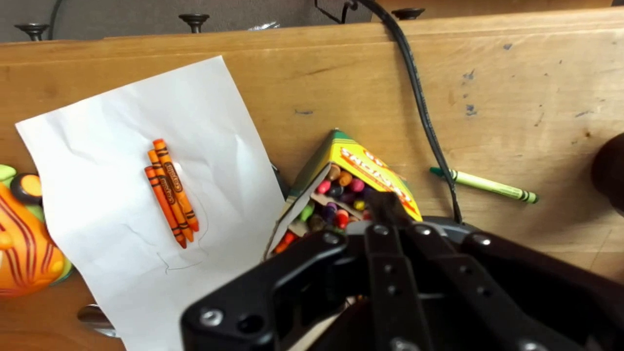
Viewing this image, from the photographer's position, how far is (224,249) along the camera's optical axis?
331mm

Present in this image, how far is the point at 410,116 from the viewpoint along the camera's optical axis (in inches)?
11.08

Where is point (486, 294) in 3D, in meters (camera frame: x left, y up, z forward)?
(-0.042, -0.029, 0.088)

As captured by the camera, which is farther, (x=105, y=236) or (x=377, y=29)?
(x=105, y=236)

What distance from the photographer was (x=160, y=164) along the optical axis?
0.987ft

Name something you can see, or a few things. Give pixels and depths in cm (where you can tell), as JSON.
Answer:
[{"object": "cord", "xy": [423, 112]}, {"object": "orange toy", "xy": [27, 243], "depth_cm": 29.8}, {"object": "green crayon", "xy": [487, 185], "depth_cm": 28.6}]

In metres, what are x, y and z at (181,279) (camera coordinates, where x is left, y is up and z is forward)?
(0.131, -0.100, 0.351)

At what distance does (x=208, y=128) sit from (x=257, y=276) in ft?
0.663

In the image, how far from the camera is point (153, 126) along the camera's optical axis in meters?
0.294

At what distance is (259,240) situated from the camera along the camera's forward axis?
12.47 inches

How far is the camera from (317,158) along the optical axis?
0.261m

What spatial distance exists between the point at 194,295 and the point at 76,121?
0.191m

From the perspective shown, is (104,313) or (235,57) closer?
(235,57)

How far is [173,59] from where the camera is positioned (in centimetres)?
28.2

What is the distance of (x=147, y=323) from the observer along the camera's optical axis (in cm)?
36.5

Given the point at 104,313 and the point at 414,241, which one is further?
the point at 104,313

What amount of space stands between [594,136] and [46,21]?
1.289 metres

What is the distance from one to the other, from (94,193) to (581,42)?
1.329 feet
